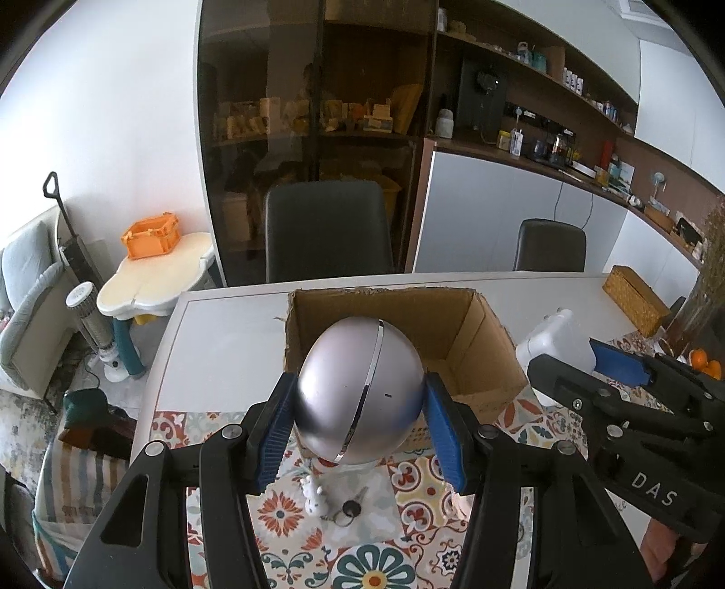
**Question:** Which is farther away in this picture, pixel (x=554, y=409) or pixel (x=145, y=213)? Use a full sentence.
**Answer:** In terms of distance to the camera, between pixel (x=554, y=409) and pixel (x=145, y=213) the larger belongs to pixel (x=145, y=213).

**Question:** depth of pixel (x=162, y=161)
A rough figure will do. Tell me briefly.
**Answer:** The z-distance from the camera to pixel (x=162, y=161) is 99 cm.

**Question:** Compute the depth of pixel (x=230, y=212) in camera coordinates. A rough figure will do. Use a full sentence.
**Answer:** From the viewpoint of this photo, pixel (x=230, y=212) is 103 cm away.

**Question:** Depth of pixel (x=434, y=425) from the viewer? A rough figure will do. Use a full sentence.
**Answer:** From the viewpoint of this photo, pixel (x=434, y=425) is 9 cm away.

**Question:** Work out how far pixel (x=300, y=330) is from the camera's viewpoint. A rough figure will do. Use a full sentence.
**Answer:** In this image, the depth of pixel (x=300, y=330) is roughly 35 cm.

**Question:** Please verify whether the lens is less than 54 cm from pixel (x=410, y=253). (Y/N)
**Answer:** N

